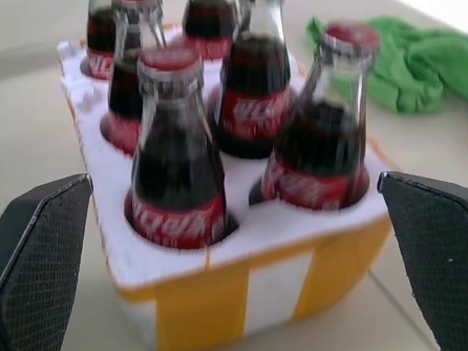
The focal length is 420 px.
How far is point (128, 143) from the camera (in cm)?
26.2
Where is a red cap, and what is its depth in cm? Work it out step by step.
Pixel: (353, 34)
Opposite edges: (330, 23), (379, 45)
Apparent size = √((379 - 330)² + (45 - 23)²) = 54 px
True size ≈ 2.4 cm
Depth = focal length · true size / apparent size = 420 · 2.4 / 54 = 18.7 cm
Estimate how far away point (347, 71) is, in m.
0.19
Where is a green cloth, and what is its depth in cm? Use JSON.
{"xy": [421, 62], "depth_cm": 47.9}
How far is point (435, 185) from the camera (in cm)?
8.5
